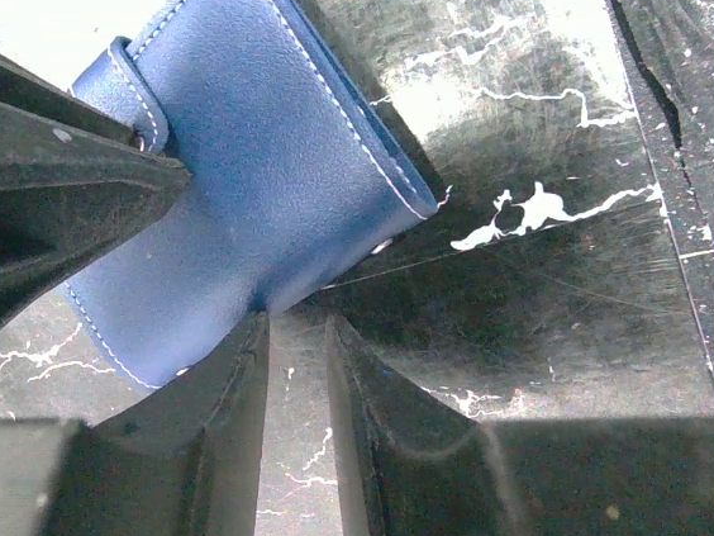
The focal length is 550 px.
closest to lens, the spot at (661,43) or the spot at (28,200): spot at (28,200)
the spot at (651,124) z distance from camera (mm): 128
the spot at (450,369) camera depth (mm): 147
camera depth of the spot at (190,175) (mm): 130
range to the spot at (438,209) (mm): 135
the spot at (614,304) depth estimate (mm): 131
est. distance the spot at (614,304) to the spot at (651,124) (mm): 41
